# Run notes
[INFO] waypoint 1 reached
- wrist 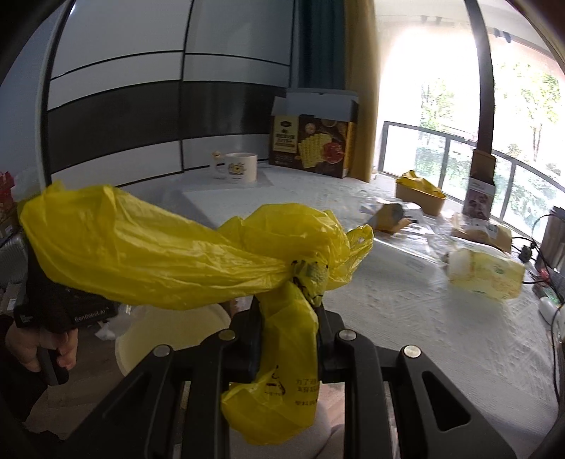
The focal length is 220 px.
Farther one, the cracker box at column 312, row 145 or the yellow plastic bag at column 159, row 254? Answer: The cracker box
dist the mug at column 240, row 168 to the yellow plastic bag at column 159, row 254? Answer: About 57.0 centimeters
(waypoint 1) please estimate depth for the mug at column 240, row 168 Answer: About 59.7 centimeters
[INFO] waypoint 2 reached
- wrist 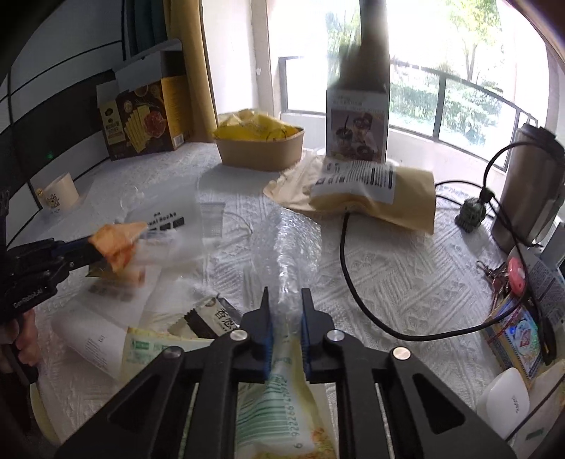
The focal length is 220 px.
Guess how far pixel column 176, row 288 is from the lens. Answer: About 18.2 centimeters
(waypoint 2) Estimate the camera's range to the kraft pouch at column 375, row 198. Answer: About 21.6 centimeters
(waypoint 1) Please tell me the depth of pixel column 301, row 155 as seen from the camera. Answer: About 80.8 centimeters
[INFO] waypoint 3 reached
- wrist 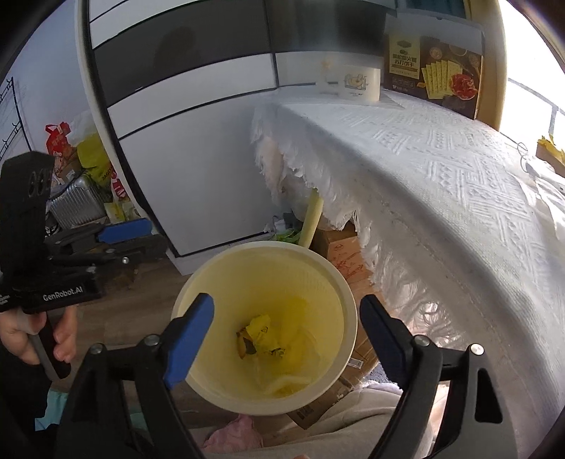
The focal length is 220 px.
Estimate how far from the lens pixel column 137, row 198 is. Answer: About 68.0 centimeters
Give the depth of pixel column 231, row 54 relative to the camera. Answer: About 45.8 centimeters
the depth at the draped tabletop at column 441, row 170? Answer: About 17.2 centimeters
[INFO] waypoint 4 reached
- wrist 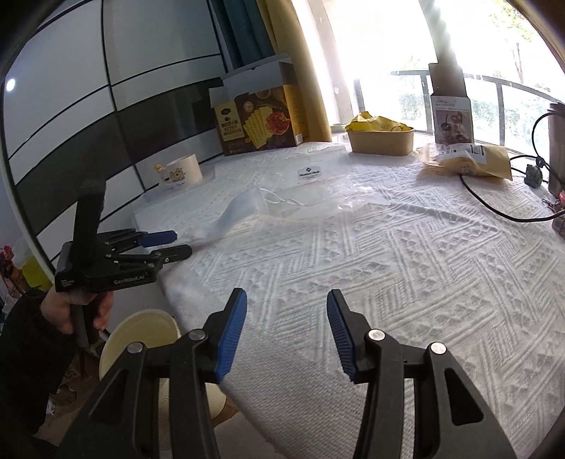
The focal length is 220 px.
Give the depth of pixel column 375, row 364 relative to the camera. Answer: About 6.4 centimeters
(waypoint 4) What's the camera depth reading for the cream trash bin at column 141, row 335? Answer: About 38.2 centimeters
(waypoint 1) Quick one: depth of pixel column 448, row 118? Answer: About 151.0 centimeters
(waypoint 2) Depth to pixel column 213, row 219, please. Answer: About 22.3 centimeters
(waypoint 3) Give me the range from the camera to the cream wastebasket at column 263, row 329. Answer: About 37.1 centimeters
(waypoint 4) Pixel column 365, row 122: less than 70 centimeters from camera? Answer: Yep
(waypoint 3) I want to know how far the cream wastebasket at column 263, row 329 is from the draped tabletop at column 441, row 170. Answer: About 36.9 centimeters
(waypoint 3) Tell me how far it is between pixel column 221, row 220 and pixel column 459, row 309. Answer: About 86.7 centimeters
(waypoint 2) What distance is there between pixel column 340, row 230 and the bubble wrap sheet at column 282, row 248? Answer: About 11.8 centimeters
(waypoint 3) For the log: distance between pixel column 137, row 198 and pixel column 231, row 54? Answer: About 60.6 centimeters
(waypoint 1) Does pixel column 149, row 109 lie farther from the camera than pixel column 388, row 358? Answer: Yep
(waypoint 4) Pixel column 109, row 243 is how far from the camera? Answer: About 20.8 centimeters
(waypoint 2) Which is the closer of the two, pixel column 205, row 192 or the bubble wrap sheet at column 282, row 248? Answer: The bubble wrap sheet at column 282, row 248
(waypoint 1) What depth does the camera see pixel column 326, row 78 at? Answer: About 71.8 centimeters
